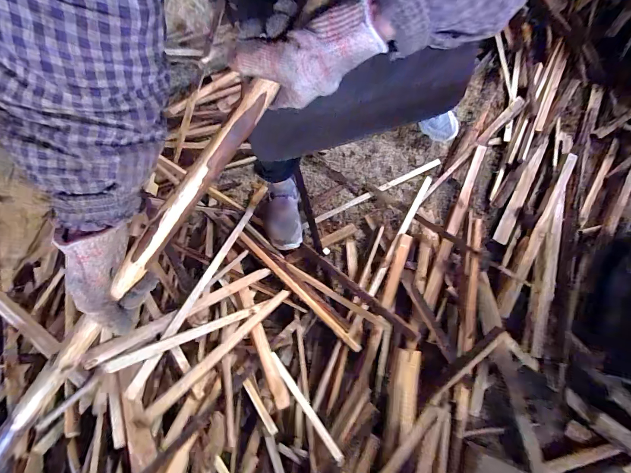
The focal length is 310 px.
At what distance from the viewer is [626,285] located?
80.8 cm

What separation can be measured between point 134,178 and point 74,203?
0.060 m

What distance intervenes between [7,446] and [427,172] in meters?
1.024

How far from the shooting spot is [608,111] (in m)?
0.994

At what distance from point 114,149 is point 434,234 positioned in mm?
796

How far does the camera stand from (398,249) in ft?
2.717

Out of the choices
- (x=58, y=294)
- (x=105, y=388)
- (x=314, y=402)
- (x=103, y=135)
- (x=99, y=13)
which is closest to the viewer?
(x=99, y=13)

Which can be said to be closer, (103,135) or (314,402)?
(103,135)

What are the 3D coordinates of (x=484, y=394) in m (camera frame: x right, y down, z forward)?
(0.425, 0.398, 0.787)

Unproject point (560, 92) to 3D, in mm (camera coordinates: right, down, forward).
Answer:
(765, -452, 977)

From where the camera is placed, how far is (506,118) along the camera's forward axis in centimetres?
96.7

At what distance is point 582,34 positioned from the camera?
3.391ft

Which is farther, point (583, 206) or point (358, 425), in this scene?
point (583, 206)

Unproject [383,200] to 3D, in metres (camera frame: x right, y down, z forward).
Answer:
(0.200, -0.106, 0.918)

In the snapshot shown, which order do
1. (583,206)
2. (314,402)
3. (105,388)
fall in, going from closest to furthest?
1. (105,388)
2. (314,402)
3. (583,206)

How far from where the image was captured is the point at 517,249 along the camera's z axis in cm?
83.2

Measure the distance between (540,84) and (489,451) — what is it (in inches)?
42.11

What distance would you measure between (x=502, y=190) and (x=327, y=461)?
0.848 metres

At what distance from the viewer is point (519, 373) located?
0.789m

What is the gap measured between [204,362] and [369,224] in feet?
1.809

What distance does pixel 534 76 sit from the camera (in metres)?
1.003

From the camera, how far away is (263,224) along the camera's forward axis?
875 millimetres

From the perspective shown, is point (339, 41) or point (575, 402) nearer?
point (339, 41)
